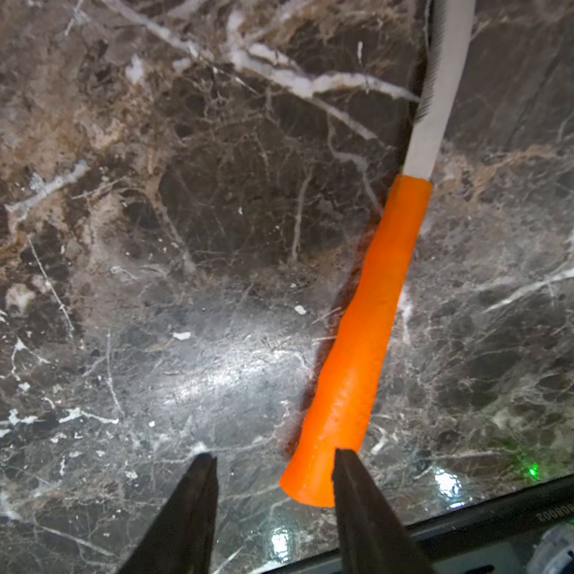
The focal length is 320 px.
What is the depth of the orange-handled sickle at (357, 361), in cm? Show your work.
Physical size: about 14.2 cm
Edges: (306, 503), (425, 180)
Size in pixels = sqrt((425 - 306)^2 + (503 - 180)^2) = 344 px
Depth = focal length * physical size / size in pixels = 320 * 14.2 / 344 = 13.2 cm
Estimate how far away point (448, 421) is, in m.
0.161
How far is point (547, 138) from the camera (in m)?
0.128
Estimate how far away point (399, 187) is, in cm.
12.6
